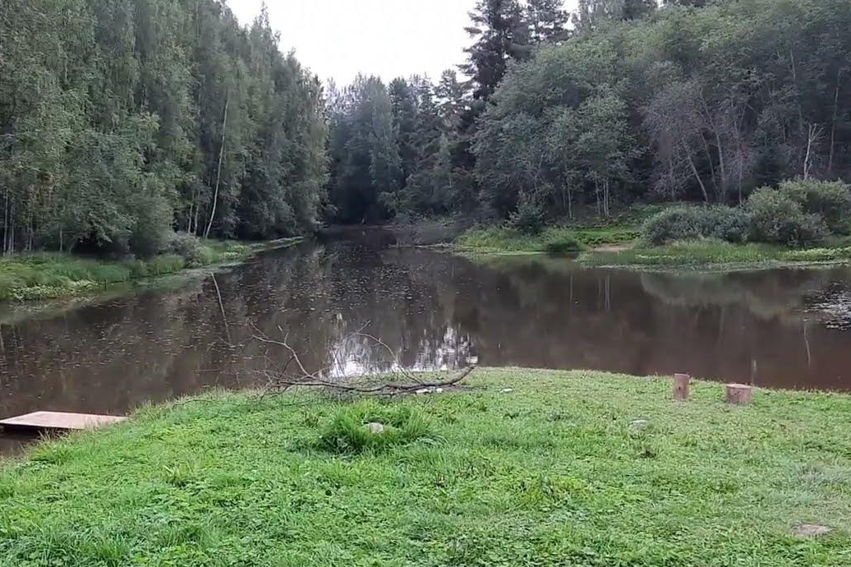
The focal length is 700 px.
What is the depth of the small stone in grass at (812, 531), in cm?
390.6
